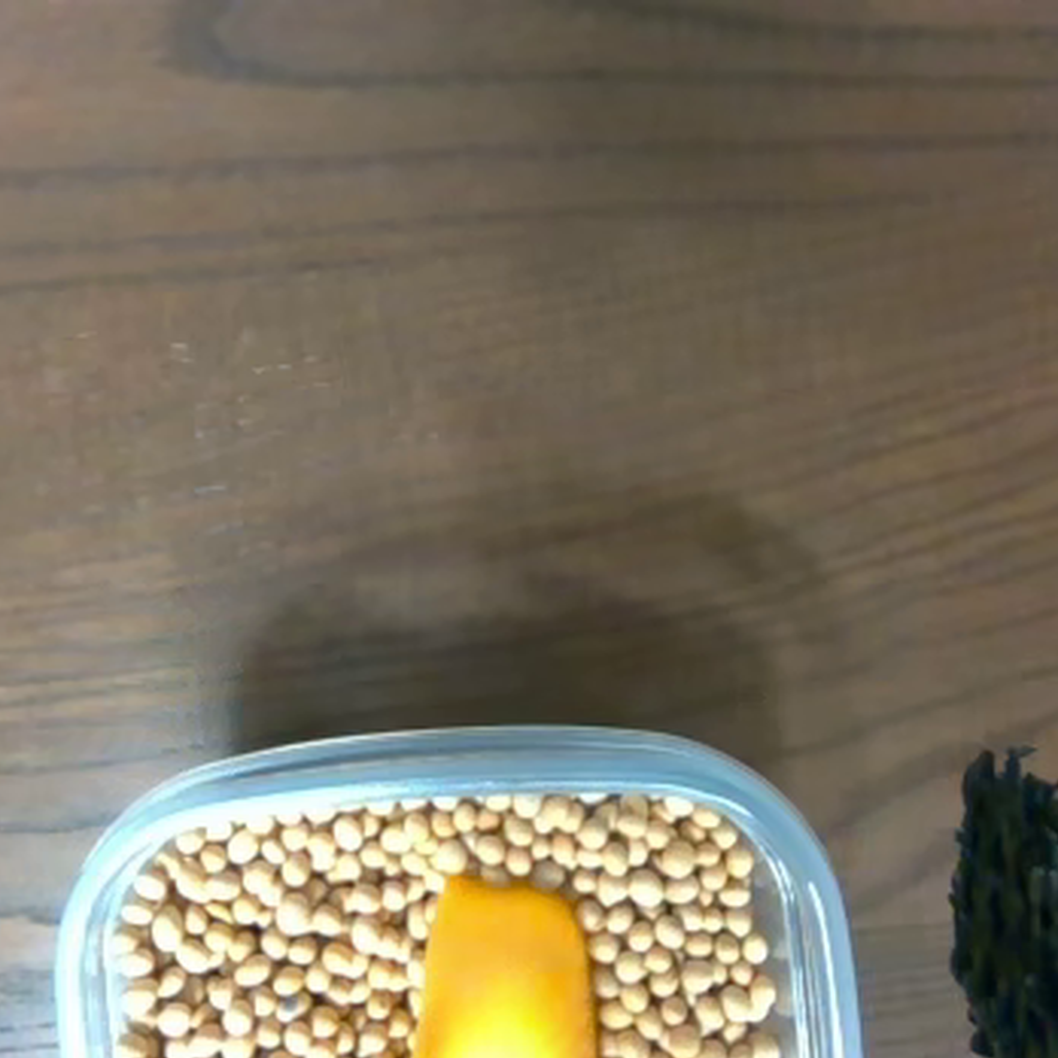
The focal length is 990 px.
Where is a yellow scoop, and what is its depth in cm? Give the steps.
Location: (509, 992)
Edge pixels: (427, 986), (588, 986)
Span in pixels = 588 - 427 = 161 px
True span ~ 3.3 cm
Depth = focal length * true span / span in pixels = 990 * 3.3 / 161 = 20.3 cm
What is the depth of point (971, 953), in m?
0.08
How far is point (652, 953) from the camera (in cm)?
20.9
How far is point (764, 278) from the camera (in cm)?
25.9
